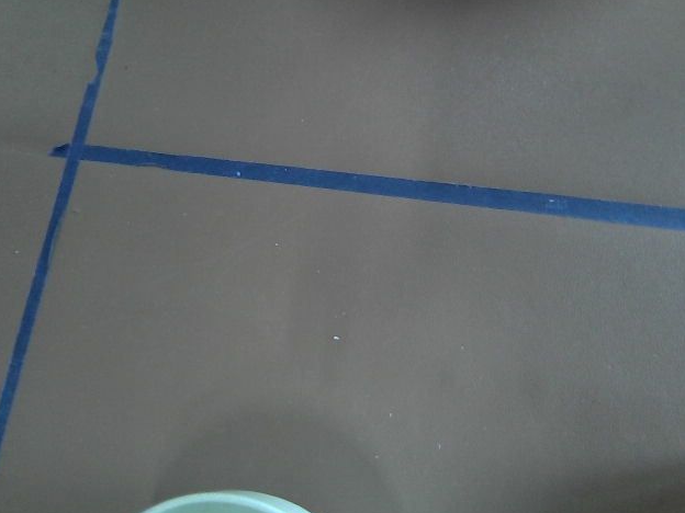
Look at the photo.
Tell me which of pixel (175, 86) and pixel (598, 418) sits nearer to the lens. pixel (598, 418)
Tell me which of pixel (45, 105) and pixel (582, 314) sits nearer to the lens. pixel (582, 314)
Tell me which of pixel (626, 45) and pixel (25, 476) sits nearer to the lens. pixel (626, 45)
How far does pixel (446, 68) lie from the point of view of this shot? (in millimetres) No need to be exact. 266
